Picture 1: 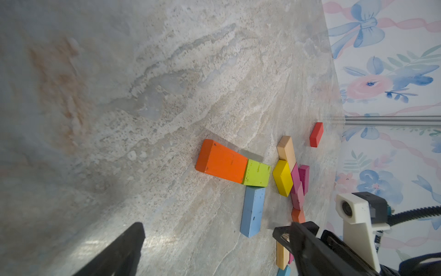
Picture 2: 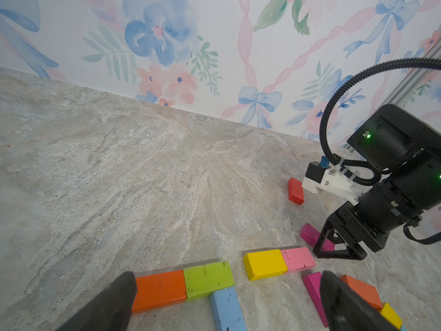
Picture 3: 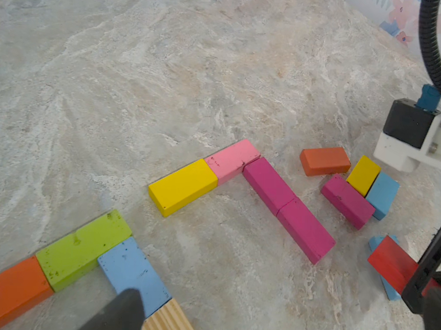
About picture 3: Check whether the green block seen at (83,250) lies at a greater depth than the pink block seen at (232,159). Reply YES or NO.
NO
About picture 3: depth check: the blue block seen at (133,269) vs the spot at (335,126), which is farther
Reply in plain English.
Between the blue block seen at (133,269) and the spot at (335,126), the one lying at greater depth is the spot at (335,126).
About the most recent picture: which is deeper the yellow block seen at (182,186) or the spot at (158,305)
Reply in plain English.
Of the yellow block seen at (182,186) and the spot at (158,305), the one with the larger depth is the yellow block seen at (182,186).
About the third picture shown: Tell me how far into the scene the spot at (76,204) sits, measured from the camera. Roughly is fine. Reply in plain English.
Along the camera's viewing axis, the spot at (76,204) is 298 mm out.
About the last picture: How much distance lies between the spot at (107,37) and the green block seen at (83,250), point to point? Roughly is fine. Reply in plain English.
A string stretched from the spot at (107,37) to the green block seen at (83,250) would measure 291 mm.
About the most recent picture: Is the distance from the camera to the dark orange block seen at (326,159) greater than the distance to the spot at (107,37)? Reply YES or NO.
NO
